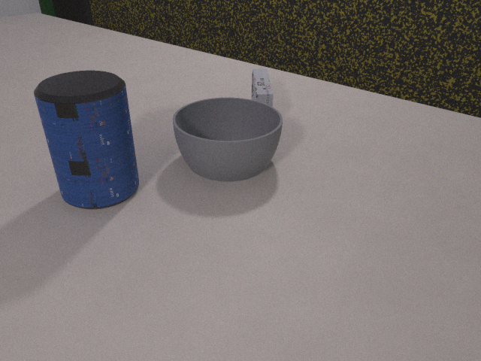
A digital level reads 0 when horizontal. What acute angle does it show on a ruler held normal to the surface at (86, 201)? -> 0°.
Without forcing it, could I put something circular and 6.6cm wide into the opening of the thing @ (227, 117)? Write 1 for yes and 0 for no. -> 1
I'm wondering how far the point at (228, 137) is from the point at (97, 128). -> 19.0cm.
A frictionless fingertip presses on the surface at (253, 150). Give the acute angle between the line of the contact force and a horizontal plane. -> 5°.
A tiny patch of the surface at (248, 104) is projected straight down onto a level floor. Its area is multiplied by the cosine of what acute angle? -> 87°.
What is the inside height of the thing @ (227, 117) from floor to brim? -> 5.0cm.
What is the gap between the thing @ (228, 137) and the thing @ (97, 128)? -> 4.4cm.
